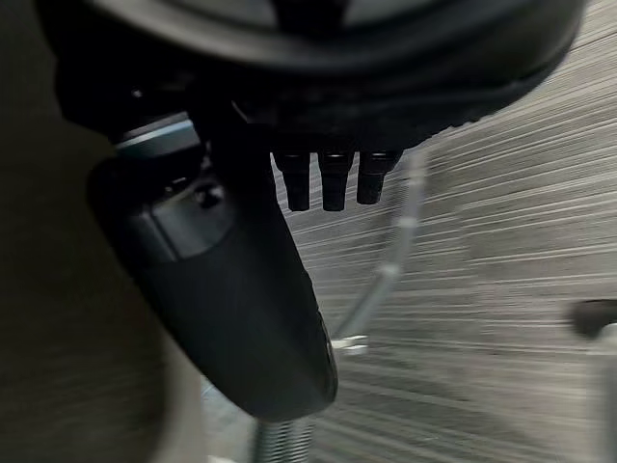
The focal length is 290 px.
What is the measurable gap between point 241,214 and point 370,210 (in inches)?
27.94

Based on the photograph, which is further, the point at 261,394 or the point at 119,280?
the point at 119,280

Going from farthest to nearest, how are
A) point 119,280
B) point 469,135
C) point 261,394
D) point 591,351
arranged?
point 469,135
point 591,351
point 119,280
point 261,394

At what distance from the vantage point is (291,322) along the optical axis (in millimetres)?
67

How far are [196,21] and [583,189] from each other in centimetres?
66.5

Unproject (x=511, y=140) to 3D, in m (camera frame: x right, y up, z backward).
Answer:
(0.388, 0.184, -0.569)

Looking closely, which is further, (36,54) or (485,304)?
(485,304)

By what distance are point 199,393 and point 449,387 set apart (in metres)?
0.610

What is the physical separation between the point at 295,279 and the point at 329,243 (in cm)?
74.6

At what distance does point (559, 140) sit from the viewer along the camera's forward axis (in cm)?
52.1

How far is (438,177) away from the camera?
652mm

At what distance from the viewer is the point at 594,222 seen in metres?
0.484

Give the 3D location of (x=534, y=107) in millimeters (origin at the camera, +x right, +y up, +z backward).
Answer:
(419, 240, -548)

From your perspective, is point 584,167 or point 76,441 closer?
point 76,441

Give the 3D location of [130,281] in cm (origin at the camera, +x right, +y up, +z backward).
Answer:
(-8.5, -2.1, -13.6)

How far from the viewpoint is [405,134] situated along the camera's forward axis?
0.064 m

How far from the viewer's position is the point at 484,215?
23.23 inches

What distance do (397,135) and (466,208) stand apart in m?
0.628

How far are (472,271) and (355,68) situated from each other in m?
0.649

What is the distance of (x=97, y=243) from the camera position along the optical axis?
125 millimetres

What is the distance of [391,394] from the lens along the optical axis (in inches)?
27.08

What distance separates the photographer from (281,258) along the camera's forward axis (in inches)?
2.47

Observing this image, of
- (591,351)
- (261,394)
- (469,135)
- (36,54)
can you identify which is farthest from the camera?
(469,135)
